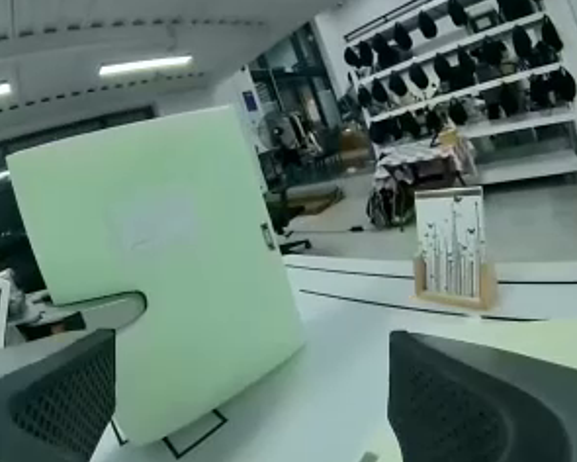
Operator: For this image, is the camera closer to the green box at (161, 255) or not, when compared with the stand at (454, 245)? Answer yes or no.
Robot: Yes.
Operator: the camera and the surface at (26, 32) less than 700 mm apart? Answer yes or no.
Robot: No.
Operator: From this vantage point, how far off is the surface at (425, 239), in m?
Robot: Approximately 0.393 m.
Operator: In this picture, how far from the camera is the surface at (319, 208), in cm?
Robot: Approximately 403.5 cm.
